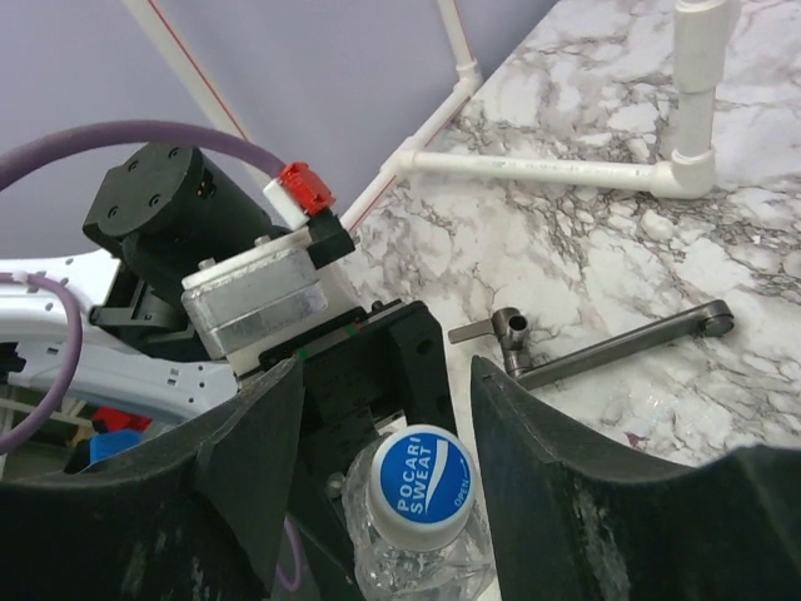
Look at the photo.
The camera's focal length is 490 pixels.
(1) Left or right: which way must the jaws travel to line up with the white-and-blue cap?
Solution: right
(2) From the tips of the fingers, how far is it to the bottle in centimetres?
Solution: 4.7
